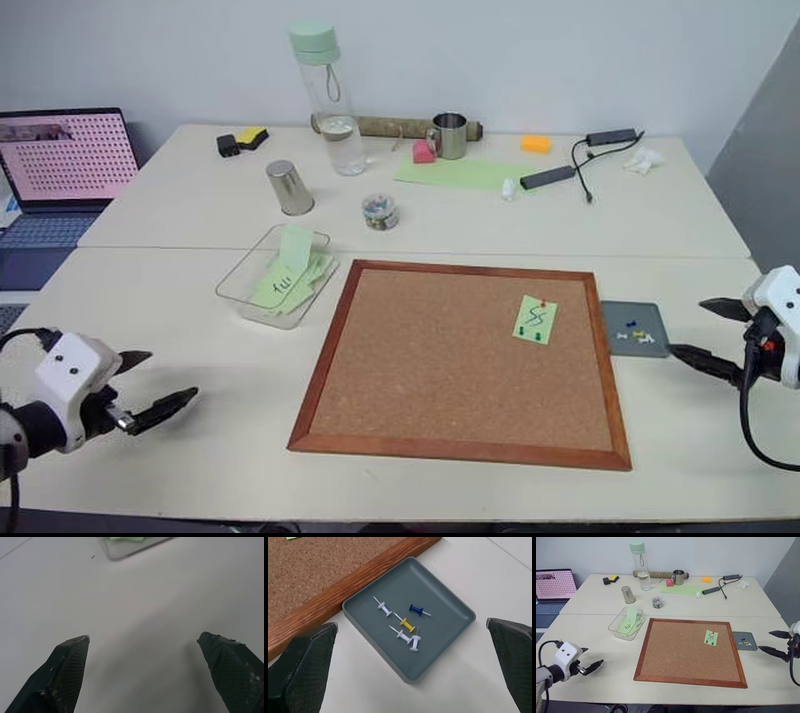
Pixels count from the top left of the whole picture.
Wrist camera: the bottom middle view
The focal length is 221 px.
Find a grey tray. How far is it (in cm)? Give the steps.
Location: (440, 599)
Endpoints: (370, 583), (444, 651)
Apparent size = √((444 - 370)² + (651 - 583)²) = 100 px
Physical size ≈ 9.0 cm
Depth = focal length · physical size / apparent size = 221 · 9.0 / 100 = 19.9 cm
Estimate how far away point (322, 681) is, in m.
0.082
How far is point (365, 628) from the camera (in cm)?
19.1
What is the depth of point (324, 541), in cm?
21.6
